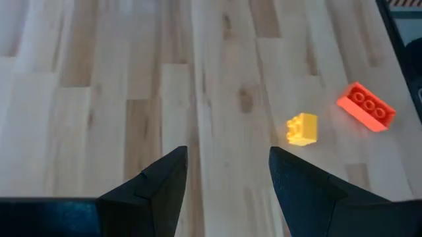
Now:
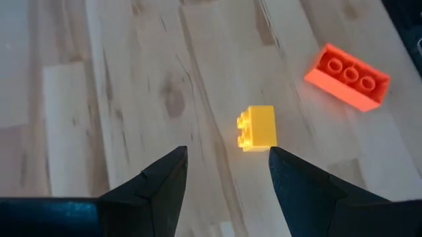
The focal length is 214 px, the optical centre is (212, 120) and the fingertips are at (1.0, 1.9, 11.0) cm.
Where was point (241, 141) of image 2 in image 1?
[291, 135]
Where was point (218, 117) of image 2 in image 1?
[275, 118]
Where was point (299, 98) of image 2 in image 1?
[330, 115]
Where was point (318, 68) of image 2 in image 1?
[347, 96]
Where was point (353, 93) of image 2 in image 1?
[368, 118]
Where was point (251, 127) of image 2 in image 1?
[302, 126]
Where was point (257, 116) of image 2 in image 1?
[306, 120]
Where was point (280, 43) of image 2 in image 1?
[322, 75]
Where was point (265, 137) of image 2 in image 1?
[310, 134]
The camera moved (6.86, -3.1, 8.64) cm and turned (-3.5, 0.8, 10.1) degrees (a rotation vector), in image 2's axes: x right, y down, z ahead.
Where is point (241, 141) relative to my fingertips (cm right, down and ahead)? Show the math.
Same point in image 1: (291, 135)
Lens distortion: small
With the camera's turn undone = (291, 135) rotated by (3.5, -0.8, -10.1) degrees = (288, 108)
Shift in x = 288 - 241 = 47 px
Pixels from centre = 288 - 212 = 76 px
Depth = (focal length * move right - pixels from centre * move ahead) / shift = (214 * 6.86 - 76 * 8.64) / 47 = (1468.04 - 656.64) / 47 = 811.4 / 47 = 17.3 cm
Right of the camera = (x - centre x) * depth / focal length = (241 - 212) * 17.3 / 214 = 2.3 cm
Down from the camera = (y - centre y) * depth / focal length = (141 - 120) * 17.3 / 214 = 1.7 cm
Offset = (right, down, depth) - fingertips = (2.3, 1.7, 17.3) - (1.0, 1.9, 11.0) = (1.3, -0.2, 6.3) cm
Between the fingers? no
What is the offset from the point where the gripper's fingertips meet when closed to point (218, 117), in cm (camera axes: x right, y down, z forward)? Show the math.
Same point in image 1: (275, 118)
Lens distortion: small
With the camera's turn undone = (275, 118) rotated by (3.5, -0.8, -10.1) degrees = (270, 94)
Shift in x = 270 - 218 = 52 px
Pixels from centre = 270 - 212 = 58 px
Depth = (focal length * move right - pixels from centre * move ahead) / shift = (214 * 6.86 - 58 * 8.64) / 52 = (1468.04 - 501.12) / 52 = 966.92 / 52 = 18.6 cm
Right of the camera = (x - centre x) * depth / focal length = (218 - 212) * 18.6 / 214 = 0.5 cm
Down from the camera = (y - centre y) * depth / focal length = (117 - 120) * 18.6 / 214 = -0.3 cm
Offset = (right, down, depth) - fingertips = (0.5, -0.3, 18.6) - (1.0, 1.9, 11.0) = (-0.5, -2.2, 7.6) cm
Between the fingers? no
